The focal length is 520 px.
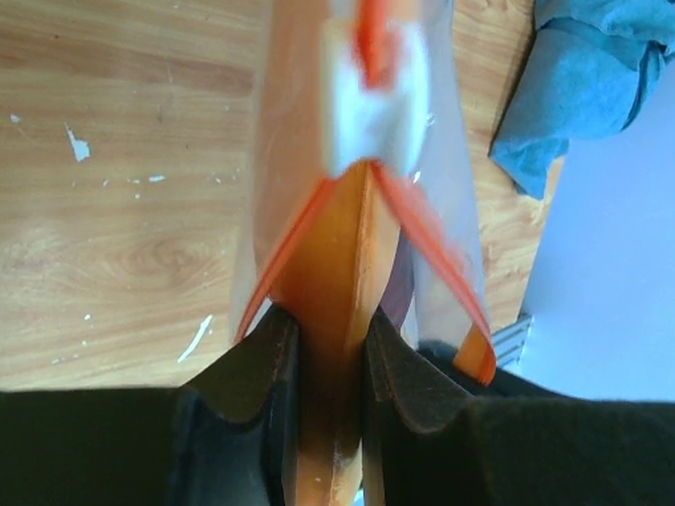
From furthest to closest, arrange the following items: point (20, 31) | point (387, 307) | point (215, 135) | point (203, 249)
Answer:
point (203, 249) → point (215, 135) → point (20, 31) → point (387, 307)

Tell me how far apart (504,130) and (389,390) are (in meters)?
0.470

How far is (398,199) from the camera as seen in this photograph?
109mm

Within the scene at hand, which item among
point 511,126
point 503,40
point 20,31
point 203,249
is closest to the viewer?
point 20,31

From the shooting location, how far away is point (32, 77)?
8.15 inches

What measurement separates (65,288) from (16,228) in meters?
0.038

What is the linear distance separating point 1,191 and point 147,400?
216 mm

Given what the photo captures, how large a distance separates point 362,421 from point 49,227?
0.186 meters

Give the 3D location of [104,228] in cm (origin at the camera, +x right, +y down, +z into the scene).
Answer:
(-11.4, -1.2, 25.1)

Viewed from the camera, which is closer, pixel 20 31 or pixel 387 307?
pixel 387 307

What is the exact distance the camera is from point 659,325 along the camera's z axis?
677 millimetres

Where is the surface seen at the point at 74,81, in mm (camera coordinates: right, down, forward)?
(-113, -74, 219)

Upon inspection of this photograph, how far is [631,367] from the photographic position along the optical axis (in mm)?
706

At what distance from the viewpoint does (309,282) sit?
0.363 ft

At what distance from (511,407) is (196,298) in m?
0.287

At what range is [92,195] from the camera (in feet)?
0.793

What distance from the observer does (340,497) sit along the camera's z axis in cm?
12.2

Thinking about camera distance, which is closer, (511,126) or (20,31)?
(20,31)

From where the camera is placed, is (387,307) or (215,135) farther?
(215,135)

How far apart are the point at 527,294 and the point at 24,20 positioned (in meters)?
0.738

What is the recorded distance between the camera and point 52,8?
20.4cm

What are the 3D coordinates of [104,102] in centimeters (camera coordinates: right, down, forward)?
(-10.6, -6.8, 23.1)

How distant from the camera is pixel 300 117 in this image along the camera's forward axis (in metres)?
0.106
